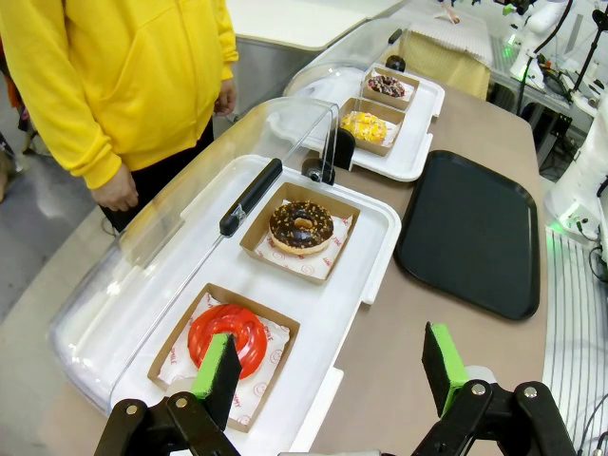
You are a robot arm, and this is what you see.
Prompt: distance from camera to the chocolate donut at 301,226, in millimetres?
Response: Approx. 496 millimetres

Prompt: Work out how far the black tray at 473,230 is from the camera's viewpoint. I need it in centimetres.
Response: Approx. 55.7 centimetres

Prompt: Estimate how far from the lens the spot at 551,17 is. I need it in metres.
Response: Approx. 0.961 metres

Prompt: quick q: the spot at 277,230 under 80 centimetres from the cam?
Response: Yes

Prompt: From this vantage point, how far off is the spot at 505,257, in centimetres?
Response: Approx. 52.6 centimetres

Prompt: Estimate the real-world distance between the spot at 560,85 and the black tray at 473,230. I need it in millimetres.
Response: Approx. 1439 millimetres

